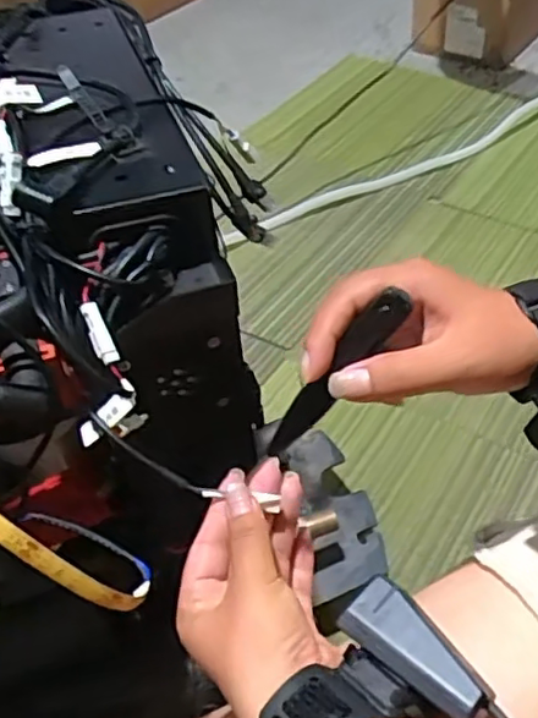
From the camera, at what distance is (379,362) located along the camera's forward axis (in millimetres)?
311

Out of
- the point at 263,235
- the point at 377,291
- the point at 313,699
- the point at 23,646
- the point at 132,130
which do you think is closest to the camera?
the point at 313,699

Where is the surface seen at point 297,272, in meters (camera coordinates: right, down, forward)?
(0.053, -0.154, 1.327)

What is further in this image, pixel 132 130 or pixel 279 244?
pixel 279 244

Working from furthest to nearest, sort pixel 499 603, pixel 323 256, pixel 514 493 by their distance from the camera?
1. pixel 323 256
2. pixel 514 493
3. pixel 499 603

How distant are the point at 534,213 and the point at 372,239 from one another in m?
0.314

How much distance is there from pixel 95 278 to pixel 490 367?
0.193m

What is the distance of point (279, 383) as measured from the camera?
1.129 meters

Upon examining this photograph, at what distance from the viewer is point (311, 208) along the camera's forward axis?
142.2 cm

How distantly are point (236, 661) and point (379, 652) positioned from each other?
0.060 m

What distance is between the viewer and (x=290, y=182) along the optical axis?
4.817ft

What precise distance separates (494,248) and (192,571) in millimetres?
1076

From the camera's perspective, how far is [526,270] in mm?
1246

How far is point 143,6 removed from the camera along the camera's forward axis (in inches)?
95.22

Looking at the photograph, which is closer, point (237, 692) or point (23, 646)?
point (237, 692)

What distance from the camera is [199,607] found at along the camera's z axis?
1.137 ft

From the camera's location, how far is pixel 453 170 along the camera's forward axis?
4.880ft

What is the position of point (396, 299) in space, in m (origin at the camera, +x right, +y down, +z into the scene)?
(0.054, -0.025, 0.308)

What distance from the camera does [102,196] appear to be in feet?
1.291

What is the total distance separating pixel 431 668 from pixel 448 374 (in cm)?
12.0

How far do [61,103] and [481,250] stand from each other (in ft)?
3.199

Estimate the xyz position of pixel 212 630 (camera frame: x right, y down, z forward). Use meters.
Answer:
(-0.025, 0.120, 0.332)

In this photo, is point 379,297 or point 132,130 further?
point 132,130
